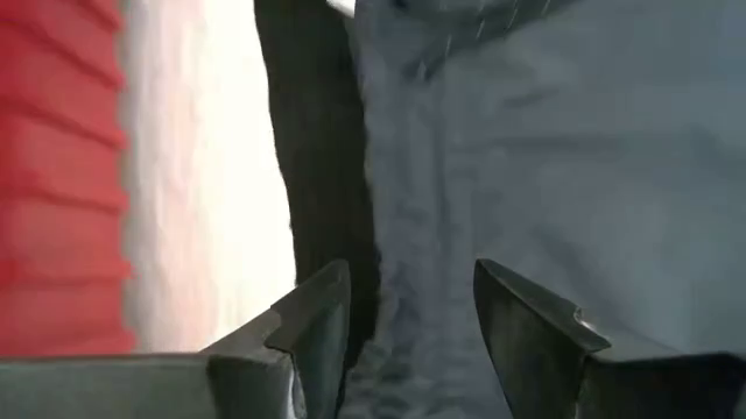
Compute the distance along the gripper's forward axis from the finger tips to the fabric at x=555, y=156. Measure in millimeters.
The fabric at x=555, y=156: 81 millimeters.
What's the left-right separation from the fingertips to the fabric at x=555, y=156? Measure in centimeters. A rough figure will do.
7 centimeters right, more or less.
